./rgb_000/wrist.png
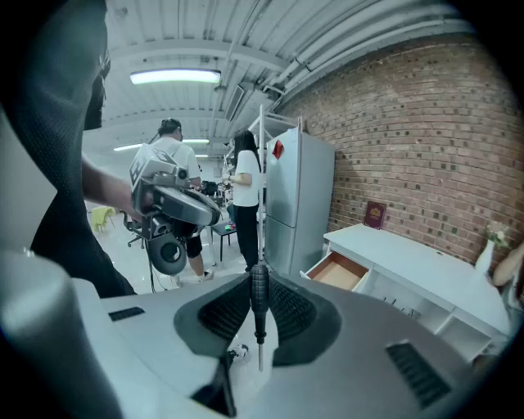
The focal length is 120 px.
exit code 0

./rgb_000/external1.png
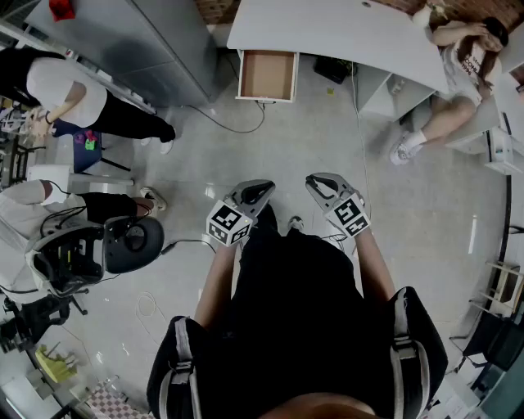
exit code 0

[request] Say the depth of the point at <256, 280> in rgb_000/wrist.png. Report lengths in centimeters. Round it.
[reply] About 11cm.
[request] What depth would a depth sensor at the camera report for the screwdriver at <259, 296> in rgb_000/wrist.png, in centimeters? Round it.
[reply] About 10cm.
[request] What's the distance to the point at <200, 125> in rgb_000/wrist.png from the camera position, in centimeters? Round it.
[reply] About 319cm.
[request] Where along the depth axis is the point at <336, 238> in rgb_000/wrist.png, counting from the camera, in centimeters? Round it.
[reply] About 72cm.
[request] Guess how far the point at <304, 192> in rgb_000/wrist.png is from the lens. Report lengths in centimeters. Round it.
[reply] About 104cm.
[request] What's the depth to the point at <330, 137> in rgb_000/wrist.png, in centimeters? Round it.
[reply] About 118cm.
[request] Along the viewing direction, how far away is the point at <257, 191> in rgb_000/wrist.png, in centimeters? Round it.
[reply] About 113cm.
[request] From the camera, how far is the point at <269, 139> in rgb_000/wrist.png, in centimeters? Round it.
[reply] About 149cm.
